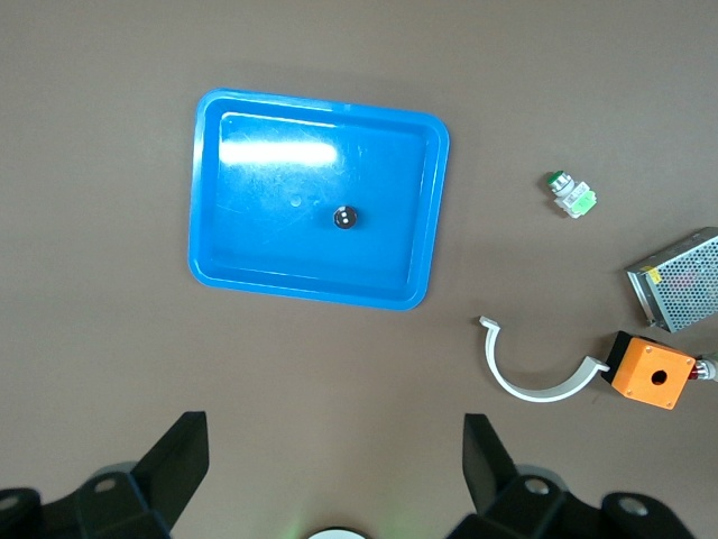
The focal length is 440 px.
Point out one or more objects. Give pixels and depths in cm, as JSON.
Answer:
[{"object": "capacitor", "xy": [346, 219], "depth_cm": 56.8}, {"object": "tray", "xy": [226, 270], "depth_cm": 62.1}]

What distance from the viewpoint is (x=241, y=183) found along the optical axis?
0.605 meters

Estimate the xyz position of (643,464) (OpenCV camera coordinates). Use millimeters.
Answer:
(439, 297, 674)

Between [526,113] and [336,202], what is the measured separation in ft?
0.928

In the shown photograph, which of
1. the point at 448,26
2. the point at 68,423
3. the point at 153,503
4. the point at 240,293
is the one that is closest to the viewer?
the point at 153,503

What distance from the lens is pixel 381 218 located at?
0.610m

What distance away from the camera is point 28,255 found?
63.0cm

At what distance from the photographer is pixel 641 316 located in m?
0.630

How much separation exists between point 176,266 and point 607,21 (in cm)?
66.8

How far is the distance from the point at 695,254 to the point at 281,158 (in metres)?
0.573

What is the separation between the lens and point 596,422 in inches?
26.10

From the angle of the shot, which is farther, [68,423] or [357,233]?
[68,423]

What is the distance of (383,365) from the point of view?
652 mm

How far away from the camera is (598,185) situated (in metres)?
0.596

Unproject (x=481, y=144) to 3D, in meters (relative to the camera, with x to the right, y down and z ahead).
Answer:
(0.162, -0.176, 0.589)

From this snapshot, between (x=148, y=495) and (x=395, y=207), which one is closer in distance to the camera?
(x=148, y=495)

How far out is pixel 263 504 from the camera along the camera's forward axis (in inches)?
27.65

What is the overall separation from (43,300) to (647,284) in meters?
0.865
